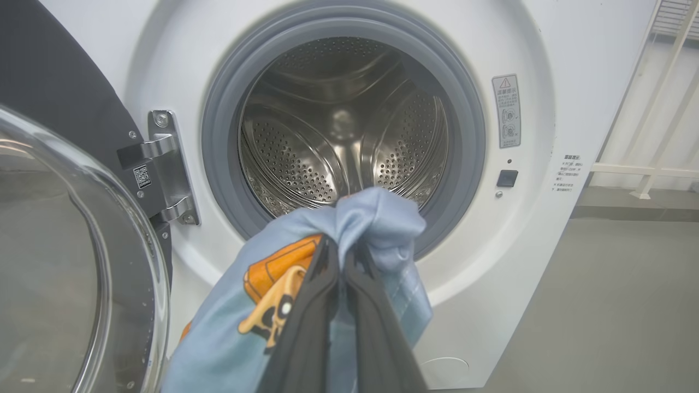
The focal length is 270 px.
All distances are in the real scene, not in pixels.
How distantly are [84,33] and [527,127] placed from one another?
0.442 meters

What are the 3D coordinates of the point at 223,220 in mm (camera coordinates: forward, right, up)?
(328, -153, -36)

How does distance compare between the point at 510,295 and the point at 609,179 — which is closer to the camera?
the point at 510,295

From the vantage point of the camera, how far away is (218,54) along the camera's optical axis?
0.250 m

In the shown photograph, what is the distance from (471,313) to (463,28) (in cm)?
37.4

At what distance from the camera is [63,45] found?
0.550 ft

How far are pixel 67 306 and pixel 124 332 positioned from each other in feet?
0.166

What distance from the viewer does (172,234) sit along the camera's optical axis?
1.064 ft

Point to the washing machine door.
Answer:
(66, 262)

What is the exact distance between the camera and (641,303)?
2.382ft

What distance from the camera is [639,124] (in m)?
1.116

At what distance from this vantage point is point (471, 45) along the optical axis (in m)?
0.257

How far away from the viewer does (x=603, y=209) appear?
118.1 cm

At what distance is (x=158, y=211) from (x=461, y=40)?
34.4 centimetres

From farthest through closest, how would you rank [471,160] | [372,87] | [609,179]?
[609,179] > [372,87] > [471,160]

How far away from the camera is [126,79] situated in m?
0.244

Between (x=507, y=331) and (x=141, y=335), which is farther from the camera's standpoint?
(x=507, y=331)

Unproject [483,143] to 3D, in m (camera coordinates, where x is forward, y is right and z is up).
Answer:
(0.301, 0.151, 0.053)
